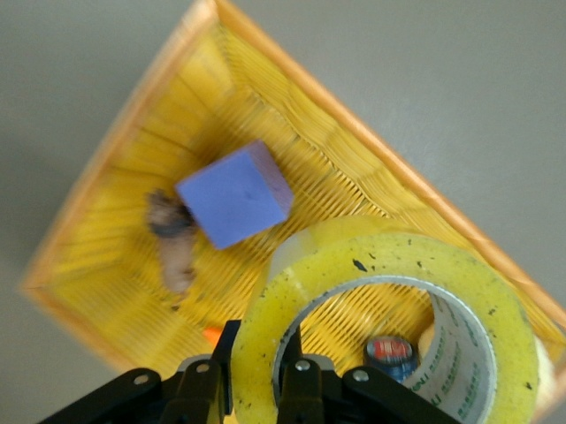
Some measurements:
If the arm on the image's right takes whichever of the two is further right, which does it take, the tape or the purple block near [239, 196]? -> The tape
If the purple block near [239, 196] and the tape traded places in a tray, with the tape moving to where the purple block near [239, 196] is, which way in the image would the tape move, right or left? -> Left
